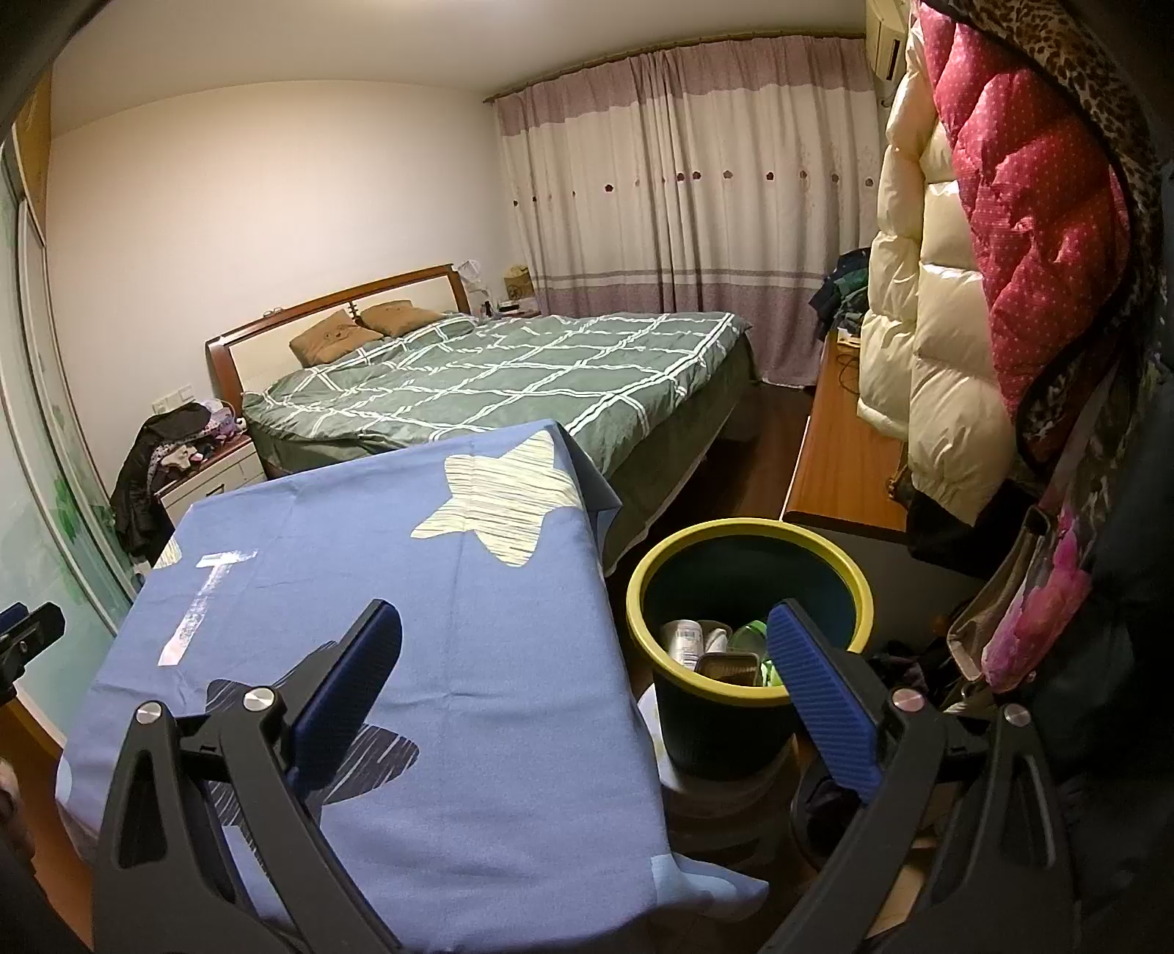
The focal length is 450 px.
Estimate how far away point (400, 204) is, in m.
2.505
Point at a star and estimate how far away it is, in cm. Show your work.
Location: (503, 498)
Edges: (413, 530), (575, 485)
Size in the image = √((575 - 413)² + (530 - 485)²) = 168 px
Actual size ≈ 18.3 cm
Distance from the camera = focal length · actual size / size in the image = 450 · 18.3 / 168 = 49.0 cm
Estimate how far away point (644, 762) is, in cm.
21.7
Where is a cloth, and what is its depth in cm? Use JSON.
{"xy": [703, 177], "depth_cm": 239.4}
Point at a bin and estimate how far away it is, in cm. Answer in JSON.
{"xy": [727, 571], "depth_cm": 48.2}
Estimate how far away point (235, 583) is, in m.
0.392
